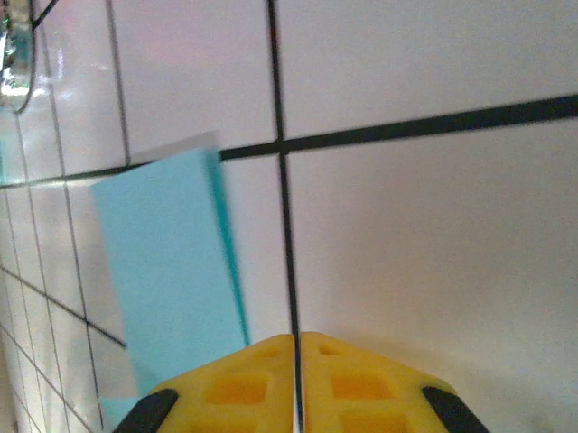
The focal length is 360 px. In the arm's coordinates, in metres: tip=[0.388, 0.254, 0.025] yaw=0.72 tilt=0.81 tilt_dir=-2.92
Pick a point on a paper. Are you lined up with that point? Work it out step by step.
Paper: pixel (167, 261)
Where the gripper would land if lowered straight down: (323, 337)
Gap right in the image ≈ -0.085 m
Gap up in the image ≈ 0.011 m
Image right, in the arm's axes = (cos(yaw), sin(yaw)) = (cos(0.72), sin(0.72)) = (0.752, 0.659)
Image up, in the arm's axes = (-sin(yaw), cos(yaw)) = (-0.659, 0.752)
Move = gap right × image right + gap up × image up = -0.085 × (0.752, 0.659) + 0.011 × (-0.659, 0.752) = (-0.071, -0.048) m
New position = tip + move = (0.388, 0.254) + (-0.071, -0.048) = (0.317, 0.206) m
Length of the move = √((-0.071)² + (-0.048)²) = 0.086 m
Lined up (within 0.02 m)? 0.086 ≥ 0.02, so no
